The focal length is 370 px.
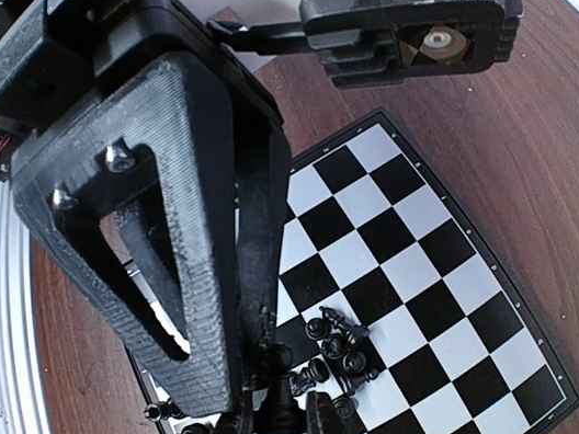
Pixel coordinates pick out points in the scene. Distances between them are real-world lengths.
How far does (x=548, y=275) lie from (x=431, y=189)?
116 mm

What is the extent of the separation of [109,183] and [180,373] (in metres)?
0.05

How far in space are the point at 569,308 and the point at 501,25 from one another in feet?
0.81

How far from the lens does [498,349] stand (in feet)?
0.70

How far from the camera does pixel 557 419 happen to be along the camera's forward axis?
18.3cm

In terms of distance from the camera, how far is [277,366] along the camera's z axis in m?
0.09

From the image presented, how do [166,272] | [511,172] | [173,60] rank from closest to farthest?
[173,60] < [166,272] < [511,172]

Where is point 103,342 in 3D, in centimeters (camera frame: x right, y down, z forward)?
(-16.5, 11.3, 29.2)

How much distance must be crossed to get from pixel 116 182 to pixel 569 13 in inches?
19.24

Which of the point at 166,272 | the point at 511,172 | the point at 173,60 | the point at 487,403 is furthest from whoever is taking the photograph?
the point at 511,172

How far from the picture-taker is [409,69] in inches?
3.72

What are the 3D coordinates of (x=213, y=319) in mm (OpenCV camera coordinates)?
(-16, 22, 76)

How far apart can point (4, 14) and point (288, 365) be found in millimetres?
185

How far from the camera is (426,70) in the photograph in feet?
0.31

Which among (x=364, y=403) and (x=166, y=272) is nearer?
(x=166, y=272)

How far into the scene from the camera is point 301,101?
0.33m

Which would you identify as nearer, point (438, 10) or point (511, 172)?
point (438, 10)

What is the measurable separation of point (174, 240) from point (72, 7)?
5.6 centimetres

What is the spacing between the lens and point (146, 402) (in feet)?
0.82

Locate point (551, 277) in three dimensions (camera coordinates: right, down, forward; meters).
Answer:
(0.198, 0.046, 0.232)

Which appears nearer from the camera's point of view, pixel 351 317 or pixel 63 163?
pixel 63 163

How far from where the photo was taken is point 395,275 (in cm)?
24.5

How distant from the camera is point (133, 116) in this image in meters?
0.07
